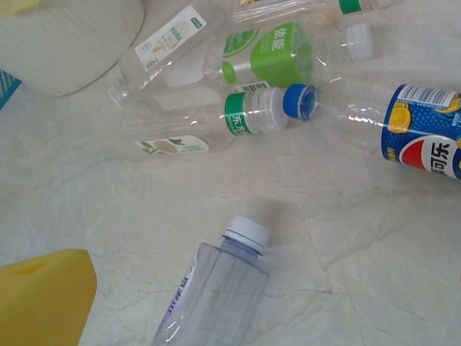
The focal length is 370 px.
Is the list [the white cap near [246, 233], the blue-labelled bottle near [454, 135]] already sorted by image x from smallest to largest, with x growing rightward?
Yes
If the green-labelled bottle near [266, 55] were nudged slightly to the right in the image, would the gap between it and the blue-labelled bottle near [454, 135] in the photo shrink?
Yes
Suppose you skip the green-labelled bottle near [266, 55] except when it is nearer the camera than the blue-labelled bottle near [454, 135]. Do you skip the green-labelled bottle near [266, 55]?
Yes
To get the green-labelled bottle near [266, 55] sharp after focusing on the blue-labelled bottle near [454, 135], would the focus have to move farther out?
Yes
